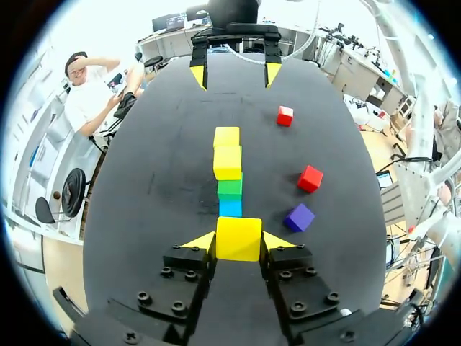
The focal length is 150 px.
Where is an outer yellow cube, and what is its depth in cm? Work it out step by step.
Location: (226, 136)
Opposite edges: (214, 136), (239, 136)
Apparent span = 239 - 214 = 25 px
True span ~ 3.1 cm
Distance from the camera = focal length * true span / apparent span = 150 * 3.1 / 25 = 18.6 cm
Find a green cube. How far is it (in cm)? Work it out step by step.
Location: (229, 189)
Opposite edges: (217, 187), (242, 187)
Apparent span = 242 - 217 = 25 px
True span ~ 3.0 cm
Distance from the camera = focal length * true span / apparent span = 150 * 3.0 / 25 = 18.0 cm
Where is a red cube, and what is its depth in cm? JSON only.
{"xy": [310, 182], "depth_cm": 22.1}
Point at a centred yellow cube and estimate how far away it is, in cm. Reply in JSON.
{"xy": [238, 233], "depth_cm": 10.2}
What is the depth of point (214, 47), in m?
1.177
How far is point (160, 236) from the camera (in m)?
0.211
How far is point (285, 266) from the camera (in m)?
0.065
